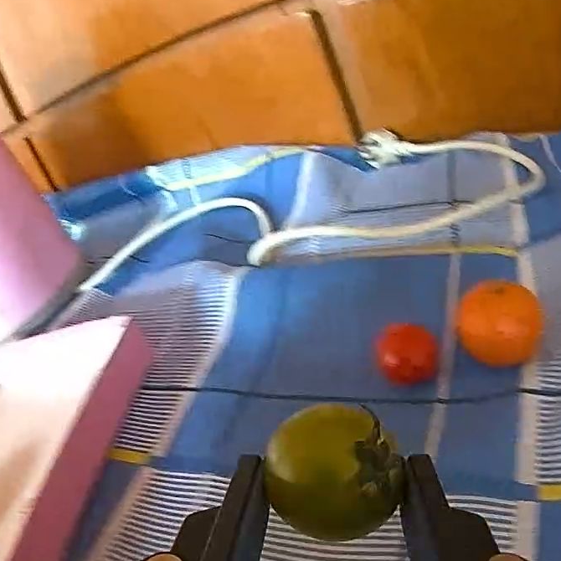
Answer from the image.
Q1. Working leftmost-first in the camera view, which should be grasped before the other, the orange at (497, 322) or the green tomato at (332, 471)?
A1. The green tomato

Q2. If the two objects were actually the same size, which would look bigger in the image, the green tomato at (332, 471) or the red tomato at (405, 352)?
A2. The green tomato

Q3. If a caption for this image read 'the orange at (497, 322) is on the left, the green tomato at (332, 471) is on the right', would the caption contain an error?
A3. Yes

Q4. If the photo were flipped upside down, which of the green tomato at (332, 471) or the red tomato at (405, 352) would end up nearer the top edge?
A4. The green tomato

Q5. Pulling a blind down over this picture from the top, which disappears first: the orange at (497, 322) or the green tomato at (332, 471)?
A5. The orange

